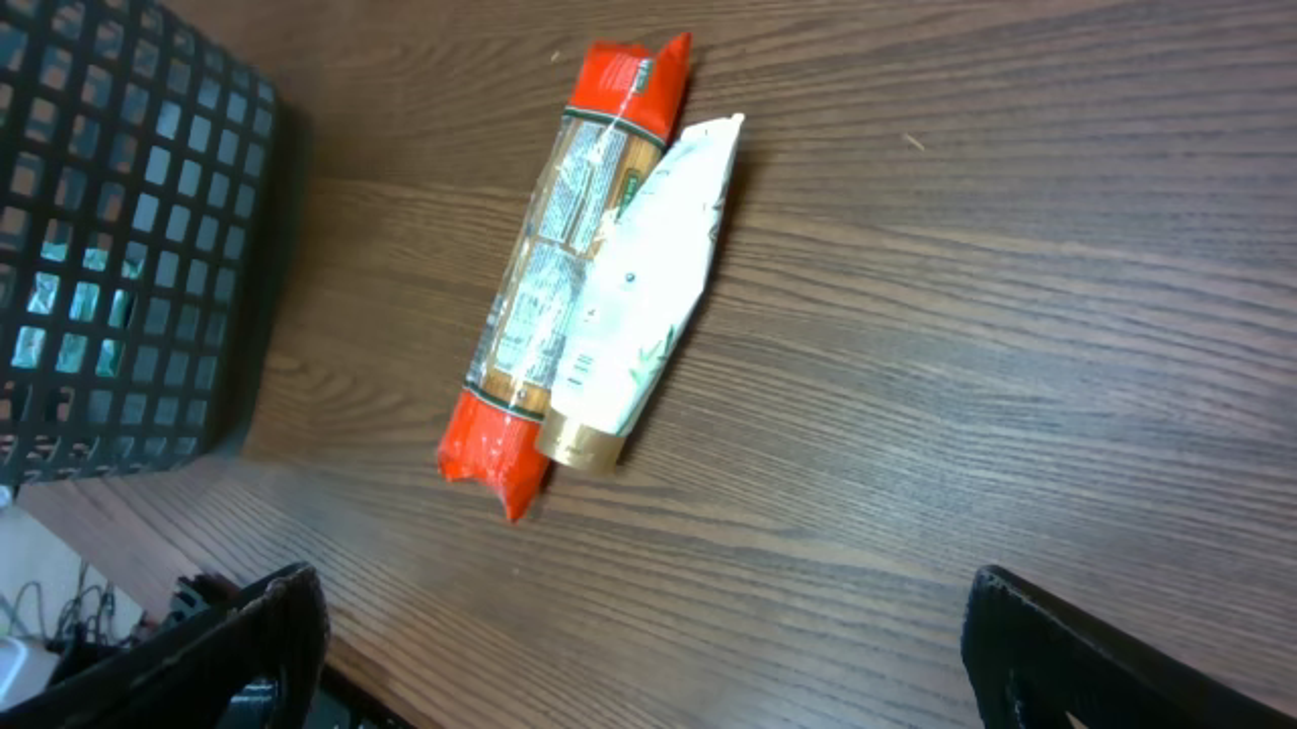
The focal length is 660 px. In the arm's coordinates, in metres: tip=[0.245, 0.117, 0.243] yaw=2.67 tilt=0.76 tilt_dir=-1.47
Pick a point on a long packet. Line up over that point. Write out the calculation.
Long packet: pixel (623, 104)
Where the gripper would land: (883, 521)
Offset right in the picture ≈ -0.128 m
Offset up in the picture ≈ 0.237 m
Picture right, in the arm's axes = (cos(yaw), sin(yaw)) = (cos(2.67), sin(2.67)) = (-0.891, 0.454)
Picture up, in the arm's axes = (-sin(yaw), cos(yaw)) = (-0.454, -0.891)
Move = offset right × picture right + offset up × picture up = -0.128 × (-0.891, 0.454) + 0.237 × (-0.454, -0.891) = (0.006, -0.269) m
Goal = tip + move = (0.245, 0.117) + (0.006, -0.269) = (0.251, -0.152) m
Distance to move = √(0.006² + (-0.269)²) = 0.269 m
Lined up before moving (within 0.02 m)? 0.269 ≥ 0.02, so no
